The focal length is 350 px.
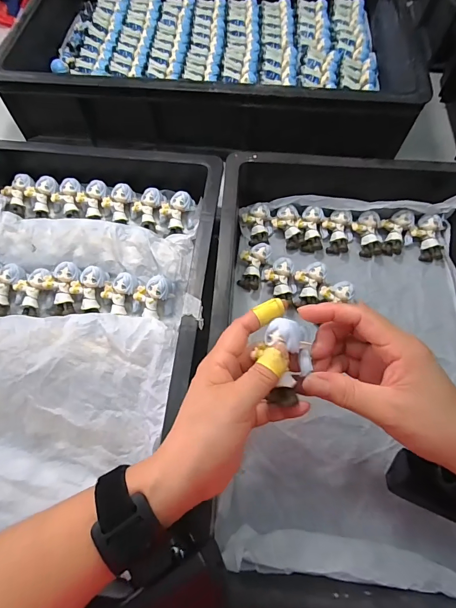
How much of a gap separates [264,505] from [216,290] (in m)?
0.21

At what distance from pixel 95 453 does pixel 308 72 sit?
61.6cm

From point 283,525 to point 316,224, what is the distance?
1.117 ft

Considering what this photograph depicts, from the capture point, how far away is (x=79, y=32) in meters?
0.59

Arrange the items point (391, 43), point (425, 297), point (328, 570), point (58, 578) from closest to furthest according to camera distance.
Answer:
point (58, 578) → point (328, 570) → point (425, 297) → point (391, 43)

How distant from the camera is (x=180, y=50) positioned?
0.58 m

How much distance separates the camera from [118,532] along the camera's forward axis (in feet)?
0.66

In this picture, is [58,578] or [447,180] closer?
[58,578]

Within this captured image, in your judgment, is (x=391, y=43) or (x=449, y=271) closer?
(x=449, y=271)

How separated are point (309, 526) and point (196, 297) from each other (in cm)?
23.8

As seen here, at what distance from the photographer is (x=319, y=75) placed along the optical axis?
55.2 centimetres

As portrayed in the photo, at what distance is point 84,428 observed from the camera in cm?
33.0

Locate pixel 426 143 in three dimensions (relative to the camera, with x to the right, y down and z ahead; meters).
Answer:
(0.325, -0.264, 0.587)

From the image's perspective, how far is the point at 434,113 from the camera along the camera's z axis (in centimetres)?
59.7

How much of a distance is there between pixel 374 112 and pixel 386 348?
372 millimetres

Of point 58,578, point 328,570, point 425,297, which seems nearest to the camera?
point 58,578

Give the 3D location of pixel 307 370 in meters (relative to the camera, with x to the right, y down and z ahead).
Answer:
(0.059, 0.049, 0.266)

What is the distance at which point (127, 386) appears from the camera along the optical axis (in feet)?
1.11

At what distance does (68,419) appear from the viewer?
332mm

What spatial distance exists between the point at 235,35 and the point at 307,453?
2.194 ft

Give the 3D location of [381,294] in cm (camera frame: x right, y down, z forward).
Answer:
(19.0, -1.3, 44.9)

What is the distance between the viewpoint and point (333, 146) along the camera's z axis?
1.729ft
